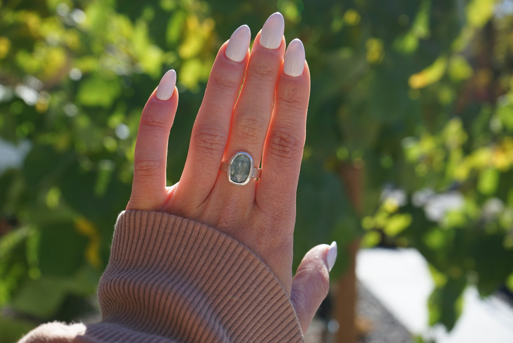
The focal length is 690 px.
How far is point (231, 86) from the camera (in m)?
0.336
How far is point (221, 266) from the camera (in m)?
0.328
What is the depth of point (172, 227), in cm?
33.3
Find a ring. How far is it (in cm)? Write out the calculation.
Pixel: (240, 168)
Opposite edges: (219, 167), (260, 171)
Size in pixels = √((260 - 219)² + (171 - 167)²) = 41 px
Physical size ≈ 2.0 cm
Depth = focal length × physical size / size in pixels = 690 × 2.0 / 41 = 33.7 cm
